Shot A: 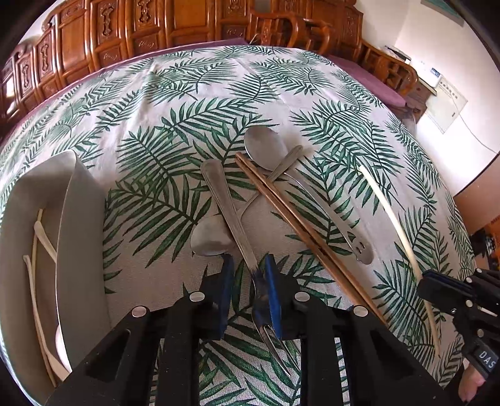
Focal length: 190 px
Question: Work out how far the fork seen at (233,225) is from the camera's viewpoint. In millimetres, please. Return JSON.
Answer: {"answer_mm": 143}

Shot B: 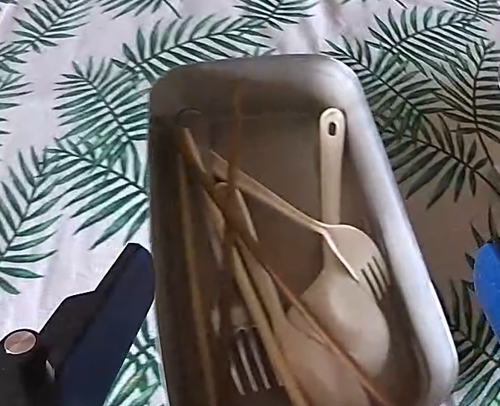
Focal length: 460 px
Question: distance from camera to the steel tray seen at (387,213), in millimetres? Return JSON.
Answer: {"answer_mm": 234}

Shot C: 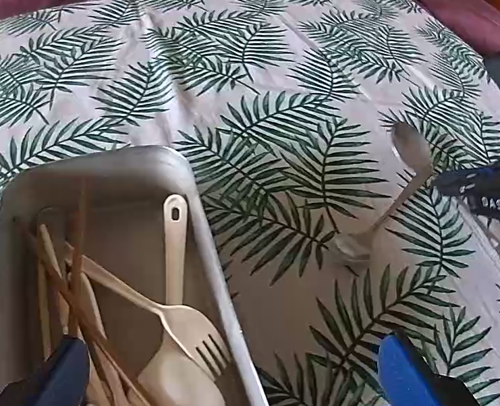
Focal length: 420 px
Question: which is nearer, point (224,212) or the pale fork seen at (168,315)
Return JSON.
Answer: {"answer": "pale fork seen at (168,315)"}

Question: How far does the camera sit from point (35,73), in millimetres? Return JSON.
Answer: {"answer_mm": 402}

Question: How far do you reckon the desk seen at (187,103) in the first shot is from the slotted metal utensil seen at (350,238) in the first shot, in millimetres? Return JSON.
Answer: {"answer_mm": 244}

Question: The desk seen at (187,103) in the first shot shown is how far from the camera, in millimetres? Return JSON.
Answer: {"answer_mm": 214}

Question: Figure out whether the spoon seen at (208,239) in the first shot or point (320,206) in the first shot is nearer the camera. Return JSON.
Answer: {"answer": "spoon seen at (208,239) in the first shot"}

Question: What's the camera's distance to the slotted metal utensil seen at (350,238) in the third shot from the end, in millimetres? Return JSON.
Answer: {"answer_mm": 148}

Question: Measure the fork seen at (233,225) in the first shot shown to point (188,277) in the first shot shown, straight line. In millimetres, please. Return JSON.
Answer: {"answer_mm": 51}

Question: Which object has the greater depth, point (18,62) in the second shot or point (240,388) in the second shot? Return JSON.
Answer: {"answer": "point (18,62) in the second shot"}

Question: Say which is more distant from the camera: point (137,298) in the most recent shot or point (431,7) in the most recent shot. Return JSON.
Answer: {"answer": "point (431,7) in the most recent shot"}

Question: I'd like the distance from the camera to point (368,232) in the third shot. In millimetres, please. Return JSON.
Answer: {"answer_mm": 307}

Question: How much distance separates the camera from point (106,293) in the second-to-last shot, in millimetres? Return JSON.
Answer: {"answer_mm": 104}

